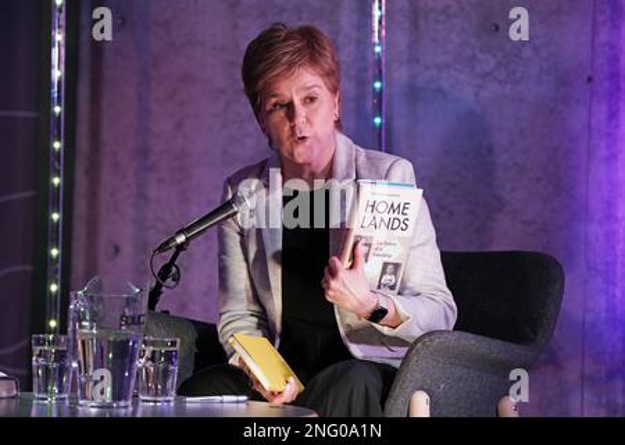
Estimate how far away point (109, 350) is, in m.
4.609
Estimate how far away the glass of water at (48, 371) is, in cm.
491.4
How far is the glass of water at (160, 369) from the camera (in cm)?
487.9
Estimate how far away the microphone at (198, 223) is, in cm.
600.8
